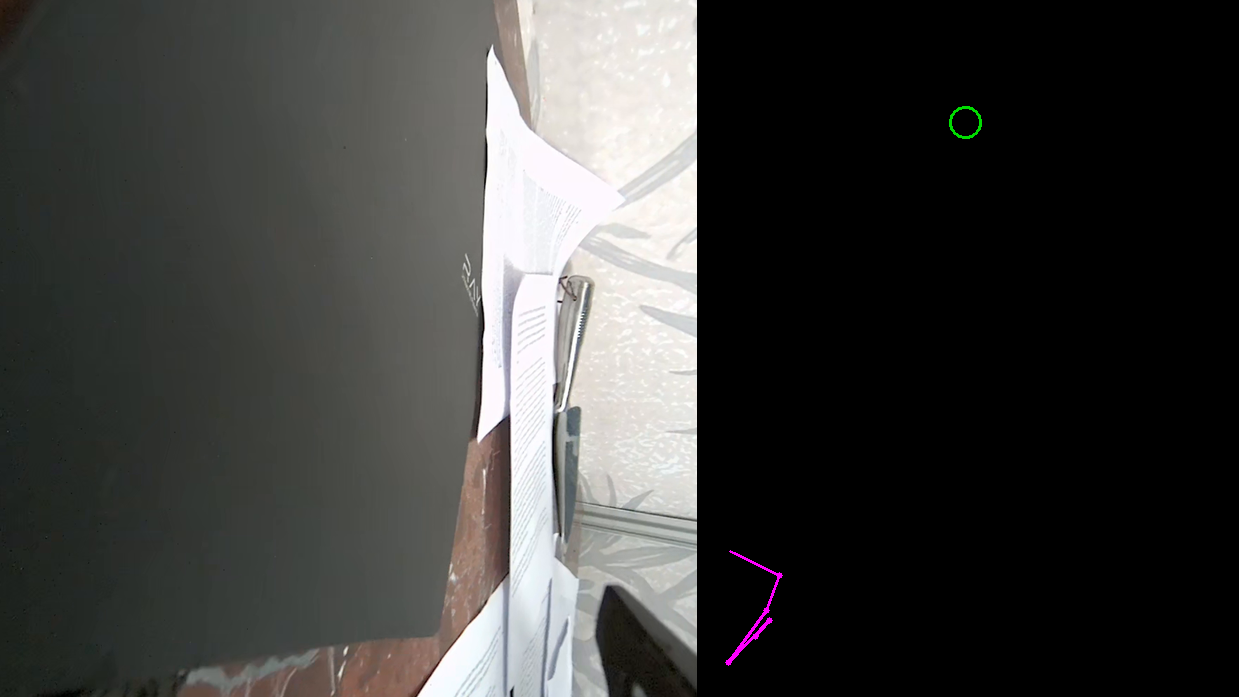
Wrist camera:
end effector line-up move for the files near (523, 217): right: 11.5cm / up: 0.3cm
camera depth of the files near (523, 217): 37.6cm
